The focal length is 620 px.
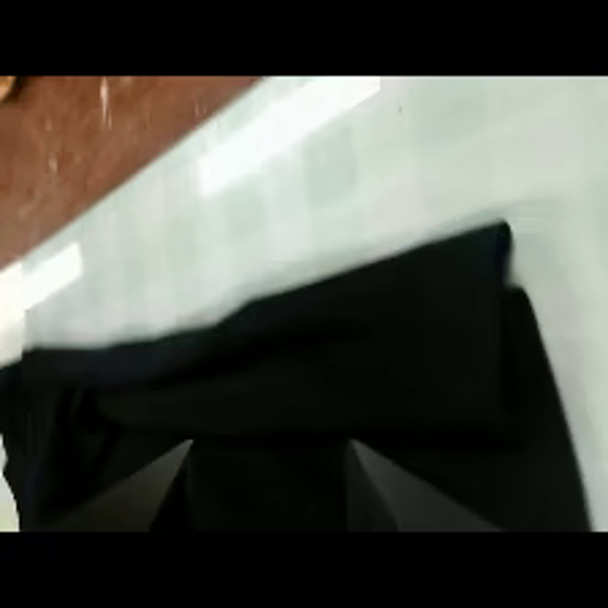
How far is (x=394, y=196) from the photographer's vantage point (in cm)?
32.2

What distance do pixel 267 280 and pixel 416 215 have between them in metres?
0.117

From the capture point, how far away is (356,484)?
0.180 metres

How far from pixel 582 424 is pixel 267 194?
0.744 feet

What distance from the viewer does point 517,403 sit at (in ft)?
0.892

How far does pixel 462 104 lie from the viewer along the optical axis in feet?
0.955

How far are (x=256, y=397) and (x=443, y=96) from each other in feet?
0.625

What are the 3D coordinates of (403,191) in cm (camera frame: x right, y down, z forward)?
(7.1, -7.5, 31.8)

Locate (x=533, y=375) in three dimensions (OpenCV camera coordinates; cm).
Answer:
(11.6, 1.7, 26.9)

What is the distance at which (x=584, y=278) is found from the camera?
25.5 centimetres

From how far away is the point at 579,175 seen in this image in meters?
0.255

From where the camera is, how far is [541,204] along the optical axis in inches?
10.50

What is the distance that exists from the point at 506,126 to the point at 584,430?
0.136 m

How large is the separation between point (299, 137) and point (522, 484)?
22.7cm

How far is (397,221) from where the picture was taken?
32.2 centimetres

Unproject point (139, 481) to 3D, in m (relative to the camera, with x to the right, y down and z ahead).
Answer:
(-0.032, 0.037, 0.159)

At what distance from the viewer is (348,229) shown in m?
0.347

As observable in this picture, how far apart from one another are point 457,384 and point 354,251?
0.099 m
